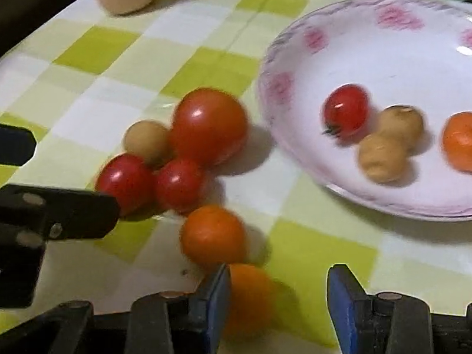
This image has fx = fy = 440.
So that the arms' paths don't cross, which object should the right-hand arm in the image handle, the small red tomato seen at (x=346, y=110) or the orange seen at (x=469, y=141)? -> The orange.
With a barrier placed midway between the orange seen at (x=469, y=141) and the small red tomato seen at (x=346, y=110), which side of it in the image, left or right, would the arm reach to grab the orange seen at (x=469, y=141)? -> Right.
